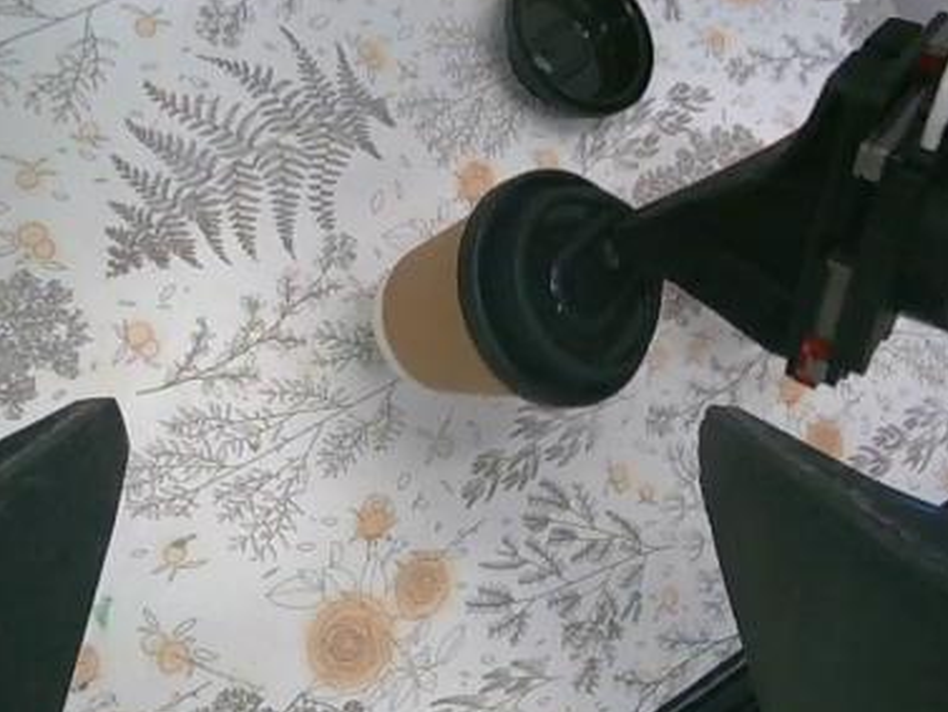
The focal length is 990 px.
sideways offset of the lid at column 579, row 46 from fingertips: Right by 9 cm
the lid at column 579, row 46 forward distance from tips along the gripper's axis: 36 cm
